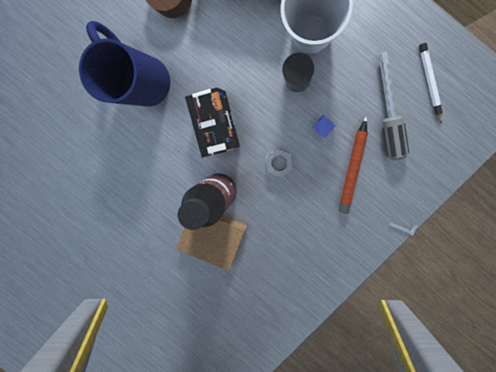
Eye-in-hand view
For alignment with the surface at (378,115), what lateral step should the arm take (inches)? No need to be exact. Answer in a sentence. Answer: Measured left/right from the fingertips, the surface at (378,115) sits 6 inches right.
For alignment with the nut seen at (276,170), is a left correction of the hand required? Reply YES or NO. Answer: NO
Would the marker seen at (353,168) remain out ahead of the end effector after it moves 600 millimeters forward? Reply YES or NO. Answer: NO
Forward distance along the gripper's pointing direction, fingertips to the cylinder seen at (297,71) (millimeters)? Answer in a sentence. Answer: To be level with the cylinder seen at (297,71), the gripper must still advance 286 millimeters.
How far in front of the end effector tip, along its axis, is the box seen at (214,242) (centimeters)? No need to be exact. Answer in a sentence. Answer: The forward offset of the box seen at (214,242) from the gripper's fingertips along the approach axis is 29 centimeters.
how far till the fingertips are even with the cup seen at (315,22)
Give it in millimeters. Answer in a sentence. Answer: The forward offset of the cup seen at (315,22) from the gripper's fingertips along the approach axis is 380 millimeters.
